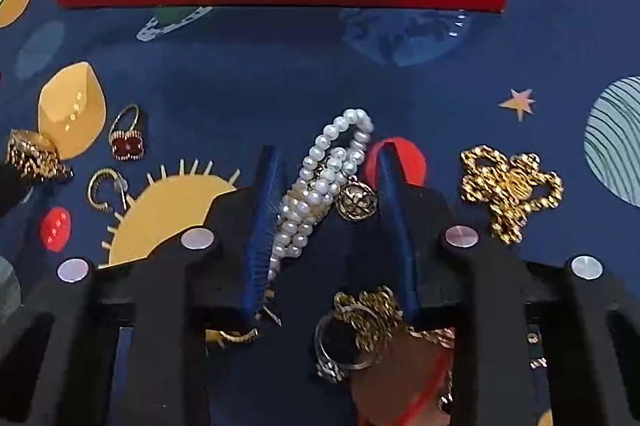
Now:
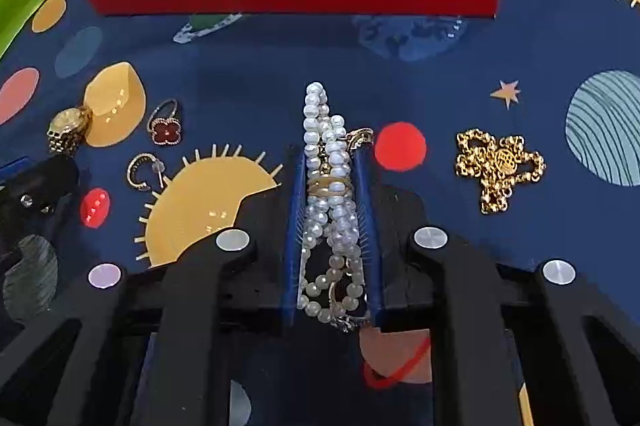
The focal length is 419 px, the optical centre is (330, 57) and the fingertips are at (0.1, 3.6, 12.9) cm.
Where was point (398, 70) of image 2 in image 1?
[392, 76]
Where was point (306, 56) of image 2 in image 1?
[284, 58]
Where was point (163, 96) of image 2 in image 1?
[124, 101]
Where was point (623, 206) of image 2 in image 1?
out of view
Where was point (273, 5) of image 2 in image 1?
out of view
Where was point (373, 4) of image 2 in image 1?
out of view
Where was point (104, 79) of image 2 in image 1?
[60, 81]
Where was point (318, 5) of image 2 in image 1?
out of view
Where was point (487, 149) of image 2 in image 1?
[497, 169]
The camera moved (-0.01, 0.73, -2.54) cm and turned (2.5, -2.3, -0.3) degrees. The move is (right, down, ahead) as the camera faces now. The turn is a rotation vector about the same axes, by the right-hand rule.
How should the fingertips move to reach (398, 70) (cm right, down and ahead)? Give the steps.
Match in image 1: (392, 76)
Lens distortion: small
Without the rotation = (392, 76) rotated by (-2.5, 2.3, 0.3) degrees = (409, 95)
Shift in y = 95 - 70 = 25 px
Pixels from centre = 95 - 57 = 38 px
Depth = (focal length * move down - pixels from centre * move ahead) / shift = (419 * 0.73 - 38 * (-2.54)) / 25 = (305.87 - (-96.52)) / 25 = 402.39 / 25 = 16.1 cm
Right of the camera = (x - centre x) * depth / focal length = (398 - 330) * 16.1 / 419 = 2.6 cm
Down from the camera = (y - centre y) * depth / focal length = (70 - 57) * 16.1 / 419 = 0.5 cm
From the fingertips = (right, down, depth) - fingertips = (2.6, 0.5, 16.1) - (0.1, 3.6, 12.9) = (2.5, -3.1, 3.2) cm
Would the fingertips close on that exact spot? no
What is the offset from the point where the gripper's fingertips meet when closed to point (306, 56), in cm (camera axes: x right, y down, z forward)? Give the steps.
Match in image 1: (284, 58)
Lens distortion: small
Without the rotation = (284, 58) rotated by (-2.5, 2.3, 0.3) degrees = (301, 76)
Shift in y = 76 - 56 = 20 px
Pixels from centre = 76 - 57 = 19 px
Depth = (focal length * move down - pixels from centre * move ahead) / shift = (419 * 0.73 - 19 * (-2.54)) / 20 = (305.87 - (-48.26)) / 20 = 354.13 / 20 = 17.7 cm
Right of the camera = (x - centre x) * depth / focal length = (306 - 330) * 17.7 / 419 = -1.0 cm
Down from the camera = (y - centre y) * depth / focal length = (56 - 57) * 17.7 / 419 = 0.0 cm
From the fingertips = (right, down, depth) - fingertips = (-1.0, 0.0, 17.7) - (0.1, 3.6, 12.9) = (-1.1, -3.6, 4.8) cm
Would the fingertips close on that exact spot? no
